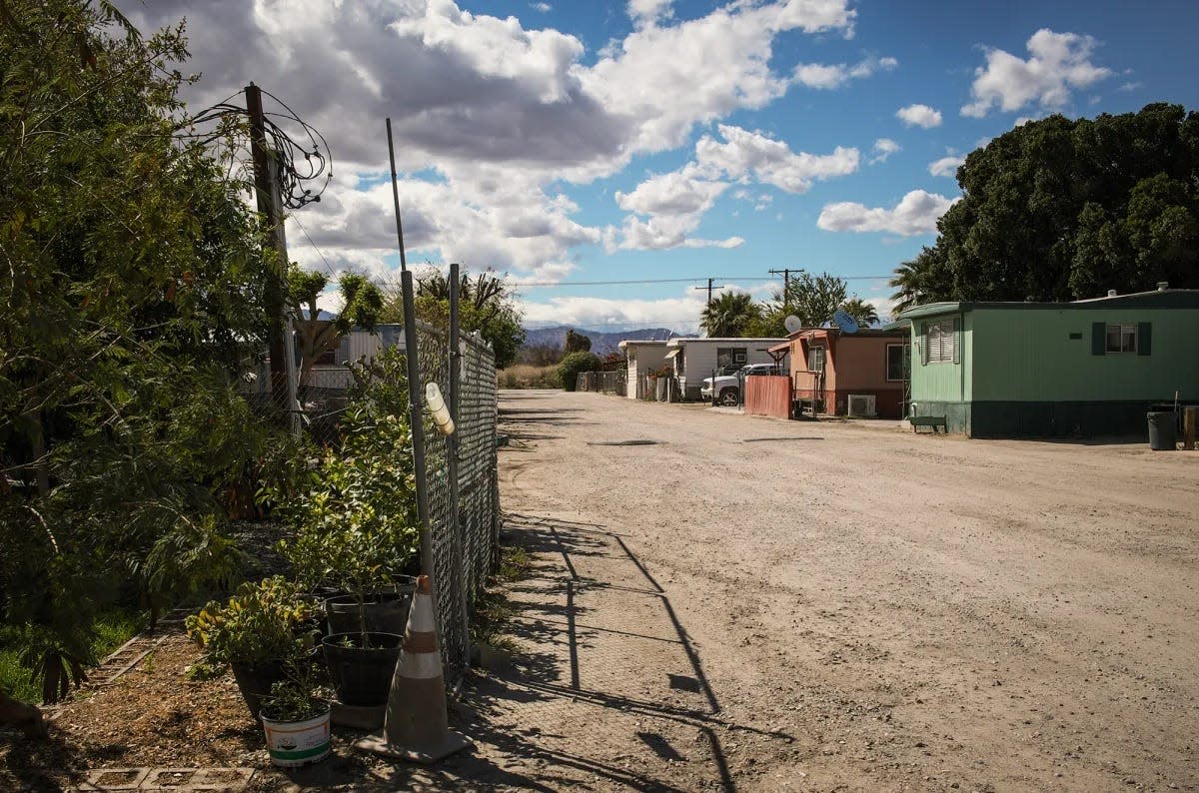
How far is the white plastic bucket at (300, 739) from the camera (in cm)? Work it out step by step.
Edge pixels: (265, 739), (331, 739)
True size ~ 27.8 cm
Size in the image = 331 - 265 = 66 px
Focal length ~ 1000 px
Depth = focal length * true size / size in the image = 1000 * 27.8 / 66 = 421.2 cm
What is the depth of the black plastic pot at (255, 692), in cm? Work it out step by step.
Edge pixels: (257, 662), (257, 719)
True size ~ 26.3 cm
Size in the image = 719 - 662 = 57 px
Depth = focal length * true size / size in the image = 1000 * 26.3 / 57 = 461.4 cm
